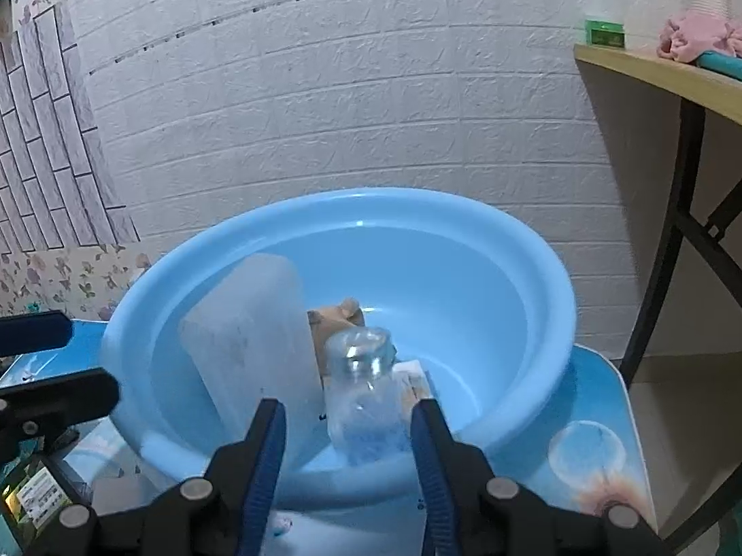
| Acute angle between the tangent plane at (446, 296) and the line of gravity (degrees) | 24° |
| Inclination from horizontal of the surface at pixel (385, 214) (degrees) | 59° |
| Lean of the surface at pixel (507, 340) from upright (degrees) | 17° |
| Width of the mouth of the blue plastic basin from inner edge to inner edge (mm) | 238 mm |
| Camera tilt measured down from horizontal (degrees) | 32° |
